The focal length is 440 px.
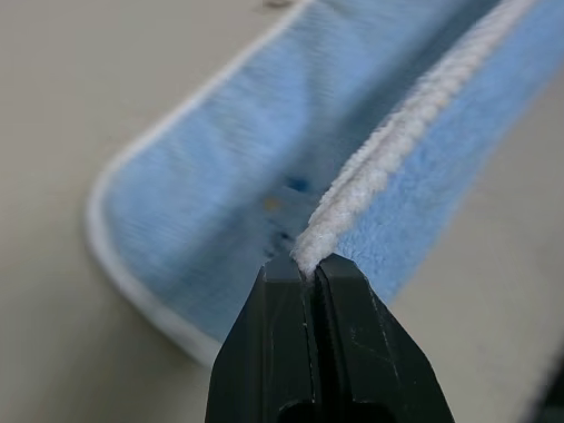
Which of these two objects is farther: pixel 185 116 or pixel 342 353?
pixel 185 116

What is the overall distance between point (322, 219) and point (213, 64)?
0.184 m

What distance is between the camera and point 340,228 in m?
0.098

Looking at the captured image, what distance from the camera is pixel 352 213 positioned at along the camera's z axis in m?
0.100

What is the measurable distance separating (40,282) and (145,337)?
0.054 meters

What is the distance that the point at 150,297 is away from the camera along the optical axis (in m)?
0.178

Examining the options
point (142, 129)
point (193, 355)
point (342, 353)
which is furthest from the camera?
point (142, 129)

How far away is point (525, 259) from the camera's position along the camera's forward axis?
18.9cm

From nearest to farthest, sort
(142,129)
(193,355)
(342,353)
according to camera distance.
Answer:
(342,353)
(193,355)
(142,129)

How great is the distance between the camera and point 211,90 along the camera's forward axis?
9.42 inches

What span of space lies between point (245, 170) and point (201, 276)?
56 millimetres

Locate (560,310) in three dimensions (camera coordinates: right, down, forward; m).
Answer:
(0.112, 0.040, 0.179)

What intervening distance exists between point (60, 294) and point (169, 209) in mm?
58

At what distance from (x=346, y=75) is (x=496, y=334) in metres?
0.148

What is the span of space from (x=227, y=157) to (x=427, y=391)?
0.551ft

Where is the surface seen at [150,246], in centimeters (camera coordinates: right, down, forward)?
(-5.7, 1.5, 18.9)

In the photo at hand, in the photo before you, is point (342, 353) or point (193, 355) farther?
point (193, 355)

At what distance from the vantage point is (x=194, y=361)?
0.165m

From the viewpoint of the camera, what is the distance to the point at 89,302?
17.6 centimetres

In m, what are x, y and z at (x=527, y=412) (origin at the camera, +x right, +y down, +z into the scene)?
(0.089, 0.073, 0.158)

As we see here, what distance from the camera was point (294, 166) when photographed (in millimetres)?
212

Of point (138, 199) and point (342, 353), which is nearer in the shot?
point (342, 353)

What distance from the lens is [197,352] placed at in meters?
0.167
